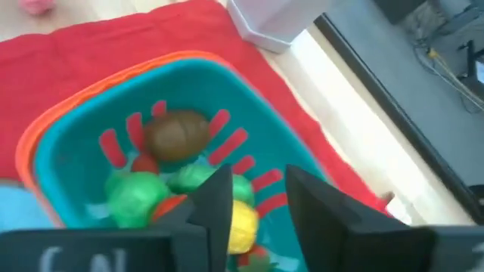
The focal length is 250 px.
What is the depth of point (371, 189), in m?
0.362
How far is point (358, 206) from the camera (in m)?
0.068
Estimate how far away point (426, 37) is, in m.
2.822
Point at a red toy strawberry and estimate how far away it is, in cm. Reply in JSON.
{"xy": [254, 260], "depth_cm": 23.6}
